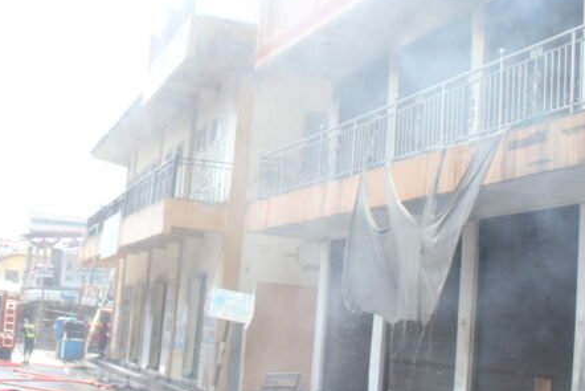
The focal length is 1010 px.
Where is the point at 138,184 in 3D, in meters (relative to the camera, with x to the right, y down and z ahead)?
(-3.78, -0.26, 24.73)

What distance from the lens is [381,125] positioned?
50.1ft

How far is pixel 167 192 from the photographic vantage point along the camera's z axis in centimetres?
2149

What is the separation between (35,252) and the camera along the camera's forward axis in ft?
226

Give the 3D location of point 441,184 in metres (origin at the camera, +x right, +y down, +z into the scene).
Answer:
(1.70, -0.13, 11.78)

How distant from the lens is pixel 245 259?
792 inches

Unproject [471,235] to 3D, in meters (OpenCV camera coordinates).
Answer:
(2.42, 0.52, 14.02)

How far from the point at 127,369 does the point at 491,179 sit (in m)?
20.0

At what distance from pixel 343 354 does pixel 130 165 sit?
20730 mm

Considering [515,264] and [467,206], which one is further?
[515,264]

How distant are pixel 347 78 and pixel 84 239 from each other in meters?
19.8

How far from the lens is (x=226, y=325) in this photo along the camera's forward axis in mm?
19336

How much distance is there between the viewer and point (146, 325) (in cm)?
2965

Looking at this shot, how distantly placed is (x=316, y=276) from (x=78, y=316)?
2787 centimetres

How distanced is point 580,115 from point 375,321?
7.49 m

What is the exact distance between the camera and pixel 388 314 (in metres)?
12.6

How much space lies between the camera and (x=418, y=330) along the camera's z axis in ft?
50.4

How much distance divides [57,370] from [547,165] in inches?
876

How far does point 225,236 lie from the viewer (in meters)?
19.8
